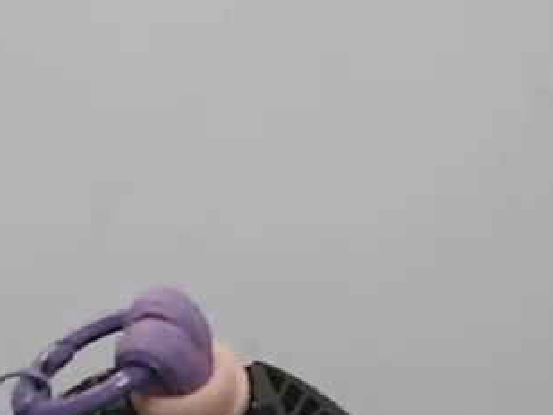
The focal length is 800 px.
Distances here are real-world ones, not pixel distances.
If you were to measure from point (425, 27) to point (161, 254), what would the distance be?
19.1 cm

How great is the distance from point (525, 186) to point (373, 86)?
0.094 meters

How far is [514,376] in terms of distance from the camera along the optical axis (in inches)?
17.07

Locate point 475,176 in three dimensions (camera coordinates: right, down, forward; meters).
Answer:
(0.103, -0.016, 0.424)

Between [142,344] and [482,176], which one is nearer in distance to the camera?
[142,344]

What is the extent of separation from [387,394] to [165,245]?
150mm

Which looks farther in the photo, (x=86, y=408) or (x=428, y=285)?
(x=428, y=285)

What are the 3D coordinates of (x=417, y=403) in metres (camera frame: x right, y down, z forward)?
(0.077, 0.108, 0.443)

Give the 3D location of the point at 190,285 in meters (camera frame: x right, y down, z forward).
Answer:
(-0.049, 0.045, 0.460)

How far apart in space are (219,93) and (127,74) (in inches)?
2.16

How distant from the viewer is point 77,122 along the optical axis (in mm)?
466

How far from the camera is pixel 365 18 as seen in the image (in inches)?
16.75

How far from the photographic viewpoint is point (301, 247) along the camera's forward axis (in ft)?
1.460

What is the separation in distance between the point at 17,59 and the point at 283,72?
160mm

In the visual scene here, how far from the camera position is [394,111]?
1.404 ft

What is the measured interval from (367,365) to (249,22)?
0.199m

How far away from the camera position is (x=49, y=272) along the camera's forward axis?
48.0 centimetres

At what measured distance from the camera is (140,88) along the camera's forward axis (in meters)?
0.456

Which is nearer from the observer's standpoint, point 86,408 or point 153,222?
point 86,408

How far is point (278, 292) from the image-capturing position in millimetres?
450

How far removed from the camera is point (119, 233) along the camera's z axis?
0.467m
